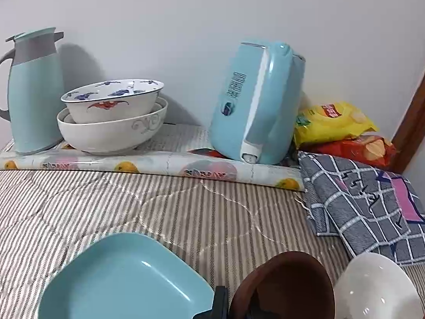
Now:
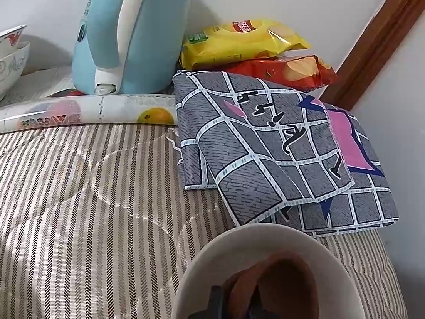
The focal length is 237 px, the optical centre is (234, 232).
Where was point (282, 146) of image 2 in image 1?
[368, 209]
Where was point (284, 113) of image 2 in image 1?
[367, 185]
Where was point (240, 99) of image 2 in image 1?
[343, 176]
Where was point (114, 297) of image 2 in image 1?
hidden
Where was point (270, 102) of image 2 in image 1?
[359, 178]
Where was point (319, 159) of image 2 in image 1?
[388, 216]
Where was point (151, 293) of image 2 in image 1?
hidden
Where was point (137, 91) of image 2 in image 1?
[270, 162]
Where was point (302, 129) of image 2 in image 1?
[378, 196]
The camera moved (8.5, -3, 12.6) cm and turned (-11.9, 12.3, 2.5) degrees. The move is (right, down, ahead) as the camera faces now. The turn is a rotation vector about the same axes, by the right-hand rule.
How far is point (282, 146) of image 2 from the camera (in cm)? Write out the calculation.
Match in image 1: (368, 209)
Lens distortion: too large to triangulate
Depth ≈ 22.4 cm
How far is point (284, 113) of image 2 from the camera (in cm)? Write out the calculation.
Match in image 1: (367, 185)
Lens distortion: too large to triangulate
Depth ≈ 22.8 cm
